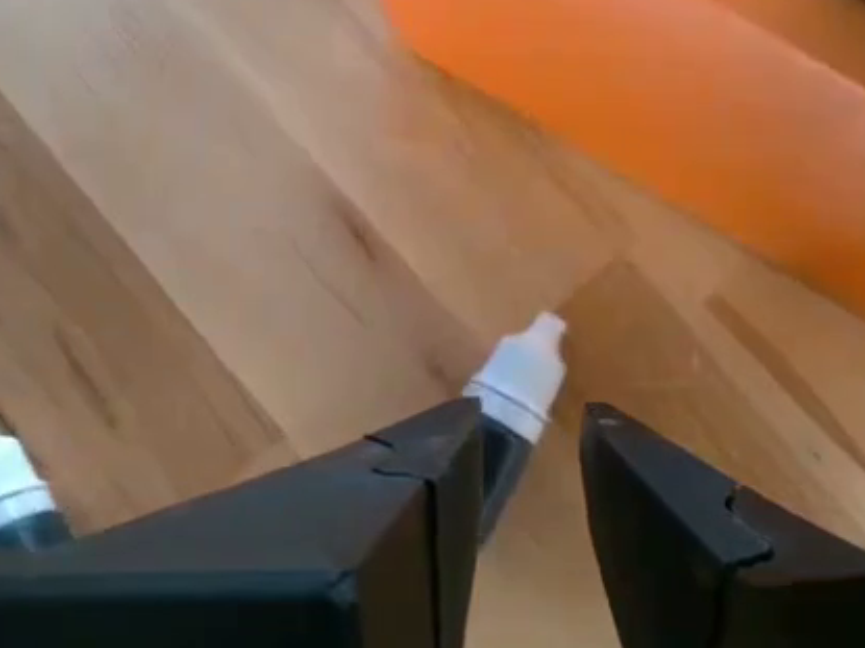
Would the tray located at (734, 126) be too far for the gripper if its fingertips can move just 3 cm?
Yep
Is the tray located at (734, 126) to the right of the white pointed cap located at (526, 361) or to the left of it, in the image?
Right
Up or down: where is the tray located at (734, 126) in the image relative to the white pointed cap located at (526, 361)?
Up
